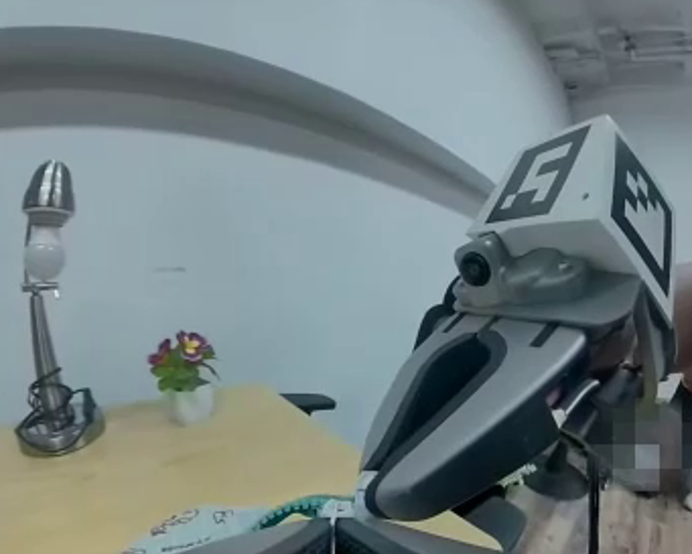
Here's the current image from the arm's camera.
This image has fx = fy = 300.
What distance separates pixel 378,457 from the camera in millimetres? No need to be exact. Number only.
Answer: 111
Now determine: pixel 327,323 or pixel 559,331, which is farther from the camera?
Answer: pixel 327,323
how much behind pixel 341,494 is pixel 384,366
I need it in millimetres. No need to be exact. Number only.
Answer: 970
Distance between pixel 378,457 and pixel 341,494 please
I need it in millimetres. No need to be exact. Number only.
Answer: 248
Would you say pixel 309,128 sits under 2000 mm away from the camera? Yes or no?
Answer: yes
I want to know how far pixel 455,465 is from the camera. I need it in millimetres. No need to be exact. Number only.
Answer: 88
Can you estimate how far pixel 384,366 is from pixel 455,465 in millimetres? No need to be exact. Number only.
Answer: 1220
